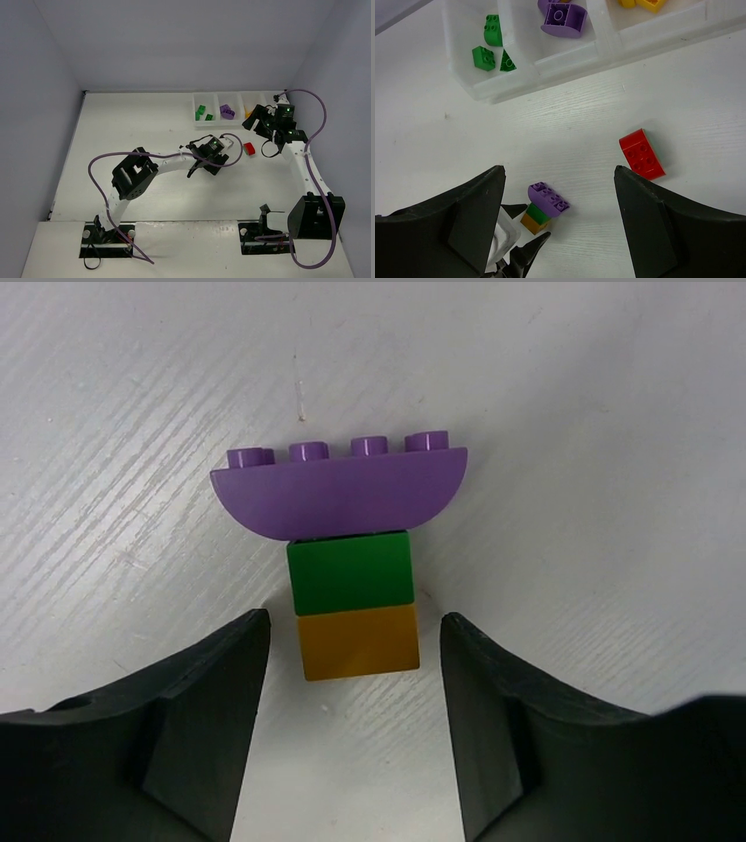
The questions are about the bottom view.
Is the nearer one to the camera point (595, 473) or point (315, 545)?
point (315, 545)

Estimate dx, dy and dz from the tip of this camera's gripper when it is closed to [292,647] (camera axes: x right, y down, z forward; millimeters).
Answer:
(-20, 8, 1)

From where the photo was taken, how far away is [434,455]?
0.355 feet

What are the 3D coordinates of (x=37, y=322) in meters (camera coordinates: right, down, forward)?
(-0.090, -0.067, 0.123)

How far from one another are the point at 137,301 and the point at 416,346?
78 millimetres

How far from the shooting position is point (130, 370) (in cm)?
12.7

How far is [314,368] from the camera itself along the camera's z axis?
5.10 inches

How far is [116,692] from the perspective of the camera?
0.267ft

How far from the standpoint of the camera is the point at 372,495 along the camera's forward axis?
0.362 feet

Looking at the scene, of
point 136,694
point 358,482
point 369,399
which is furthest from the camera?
point 369,399

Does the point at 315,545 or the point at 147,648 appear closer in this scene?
the point at 315,545

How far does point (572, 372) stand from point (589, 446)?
0.022 m

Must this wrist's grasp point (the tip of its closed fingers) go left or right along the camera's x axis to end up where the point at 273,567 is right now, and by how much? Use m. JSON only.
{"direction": "left", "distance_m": 0.024}

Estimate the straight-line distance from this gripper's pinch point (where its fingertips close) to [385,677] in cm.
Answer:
2.3

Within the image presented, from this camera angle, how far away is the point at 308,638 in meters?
0.121

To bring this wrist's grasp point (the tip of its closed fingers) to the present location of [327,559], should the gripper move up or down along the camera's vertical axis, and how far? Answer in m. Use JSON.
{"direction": "up", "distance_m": 0.019}

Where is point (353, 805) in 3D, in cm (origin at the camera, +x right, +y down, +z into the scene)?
(-0.5, 8.7, 16.6)

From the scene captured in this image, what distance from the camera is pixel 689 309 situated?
13.1 centimetres

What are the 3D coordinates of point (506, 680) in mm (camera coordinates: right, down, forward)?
(27, 21, 88)

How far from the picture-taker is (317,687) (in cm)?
15.4

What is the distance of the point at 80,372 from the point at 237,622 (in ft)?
0.273

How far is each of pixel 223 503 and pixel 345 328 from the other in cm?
6.2

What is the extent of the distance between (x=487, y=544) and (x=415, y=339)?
0.064 m

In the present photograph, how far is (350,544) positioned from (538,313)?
0.087 metres

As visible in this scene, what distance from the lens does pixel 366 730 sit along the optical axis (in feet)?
0.522

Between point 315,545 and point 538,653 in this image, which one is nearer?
point 315,545

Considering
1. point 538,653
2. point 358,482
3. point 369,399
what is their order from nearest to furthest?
point 358,482, point 369,399, point 538,653
